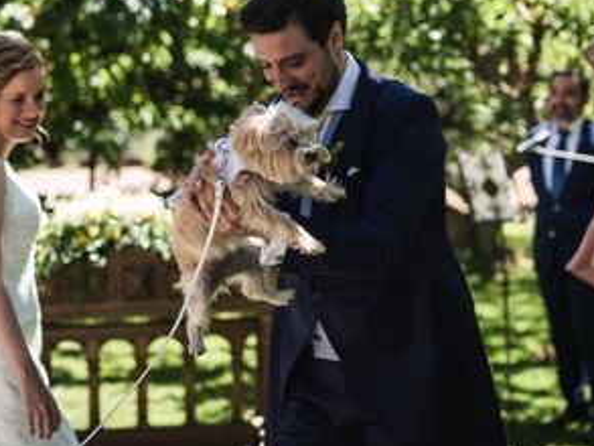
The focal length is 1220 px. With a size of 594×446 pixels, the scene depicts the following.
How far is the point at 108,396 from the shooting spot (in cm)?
875

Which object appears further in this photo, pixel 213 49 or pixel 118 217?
pixel 213 49

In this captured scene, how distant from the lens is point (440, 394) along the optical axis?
121 inches

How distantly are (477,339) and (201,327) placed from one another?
72 centimetres

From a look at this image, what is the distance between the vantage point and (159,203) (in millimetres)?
7116

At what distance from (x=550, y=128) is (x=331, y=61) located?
5.06 meters

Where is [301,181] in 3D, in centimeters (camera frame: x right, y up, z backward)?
(1, 9, -260)

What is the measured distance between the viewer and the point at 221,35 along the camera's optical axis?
1048 centimetres

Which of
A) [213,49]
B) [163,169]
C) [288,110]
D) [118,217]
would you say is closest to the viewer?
[288,110]

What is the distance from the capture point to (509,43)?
1033cm

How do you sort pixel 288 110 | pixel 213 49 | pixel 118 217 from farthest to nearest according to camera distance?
pixel 213 49
pixel 118 217
pixel 288 110

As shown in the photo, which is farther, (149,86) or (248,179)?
(149,86)

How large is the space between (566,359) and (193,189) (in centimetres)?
538

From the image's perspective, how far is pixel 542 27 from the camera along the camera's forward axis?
991 cm

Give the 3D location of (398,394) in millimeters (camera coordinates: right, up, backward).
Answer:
(249, -421, -3050)

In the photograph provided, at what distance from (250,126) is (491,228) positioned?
12.5 m

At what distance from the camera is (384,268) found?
2837 millimetres

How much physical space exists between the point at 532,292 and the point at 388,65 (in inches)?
157

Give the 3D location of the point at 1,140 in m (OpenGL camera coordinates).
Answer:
(-1.10, 0.31, -4.52)

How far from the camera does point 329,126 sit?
10.2ft

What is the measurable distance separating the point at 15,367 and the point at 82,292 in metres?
2.61

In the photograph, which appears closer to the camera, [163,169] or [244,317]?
[244,317]

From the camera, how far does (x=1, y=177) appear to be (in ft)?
14.4
